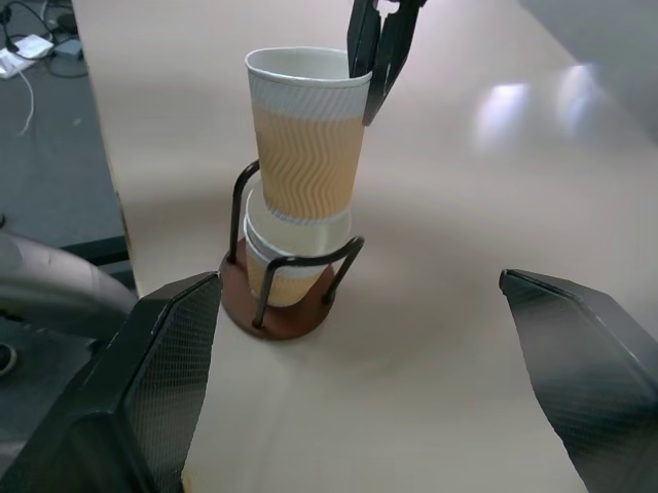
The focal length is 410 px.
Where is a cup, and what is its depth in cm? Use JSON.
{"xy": [306, 102], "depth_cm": 18.5}
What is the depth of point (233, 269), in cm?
35.1
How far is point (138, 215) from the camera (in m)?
0.366
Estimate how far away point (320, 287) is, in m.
0.361
